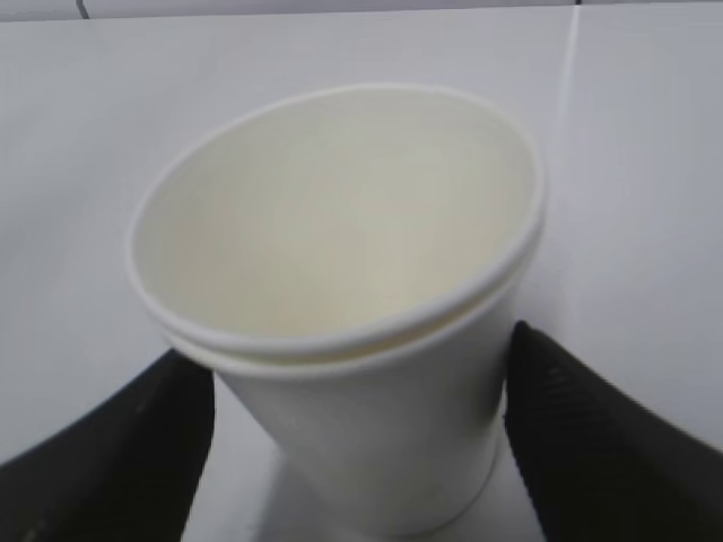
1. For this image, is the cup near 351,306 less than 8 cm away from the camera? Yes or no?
No.
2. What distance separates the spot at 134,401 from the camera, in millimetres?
Maybe 90 mm.
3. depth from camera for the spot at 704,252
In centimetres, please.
Its depth is about 18.9 cm.
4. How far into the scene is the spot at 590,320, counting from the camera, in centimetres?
About 17.6 cm from the camera.
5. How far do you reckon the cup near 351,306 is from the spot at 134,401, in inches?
Just about 2.5 in.
